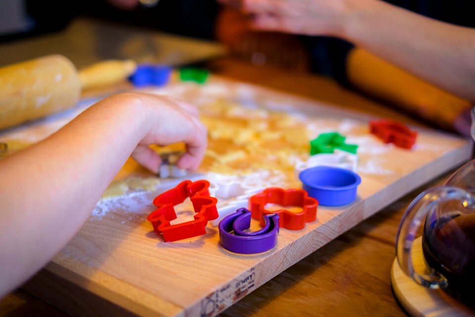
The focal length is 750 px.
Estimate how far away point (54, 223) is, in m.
0.637
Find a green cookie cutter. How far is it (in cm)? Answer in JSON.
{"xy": [331, 144], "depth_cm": 92.4}
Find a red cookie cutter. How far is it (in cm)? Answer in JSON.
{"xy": [177, 198], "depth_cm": 79.3}
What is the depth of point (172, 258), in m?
0.701
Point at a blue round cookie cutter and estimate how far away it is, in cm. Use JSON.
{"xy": [330, 184], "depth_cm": 82.8}
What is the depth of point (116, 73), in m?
1.122
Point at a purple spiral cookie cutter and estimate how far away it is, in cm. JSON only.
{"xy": [246, 237], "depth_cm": 70.0}
